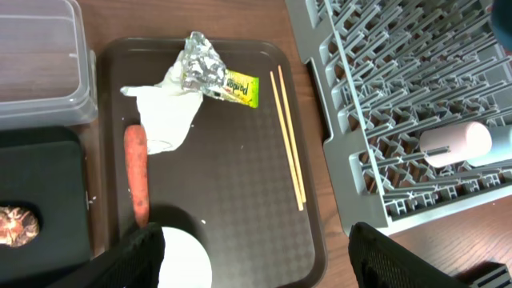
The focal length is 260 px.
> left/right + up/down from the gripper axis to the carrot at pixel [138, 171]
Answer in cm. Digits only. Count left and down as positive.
[15.6, 10.8]
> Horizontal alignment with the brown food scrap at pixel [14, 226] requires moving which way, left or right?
left
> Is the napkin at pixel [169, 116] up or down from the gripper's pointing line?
down
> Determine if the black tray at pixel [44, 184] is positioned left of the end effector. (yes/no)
yes
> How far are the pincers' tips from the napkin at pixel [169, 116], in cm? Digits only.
31.7
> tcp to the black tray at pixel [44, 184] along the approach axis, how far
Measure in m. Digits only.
0.195
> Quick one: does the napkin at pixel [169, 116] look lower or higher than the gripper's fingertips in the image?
higher
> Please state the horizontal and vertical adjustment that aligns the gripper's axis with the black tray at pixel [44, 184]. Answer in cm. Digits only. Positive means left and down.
[26.7, 11.4]
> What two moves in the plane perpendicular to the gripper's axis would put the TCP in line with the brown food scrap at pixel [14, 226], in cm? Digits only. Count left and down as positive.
[27.4, 13.9]
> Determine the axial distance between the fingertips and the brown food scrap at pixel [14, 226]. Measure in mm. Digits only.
148
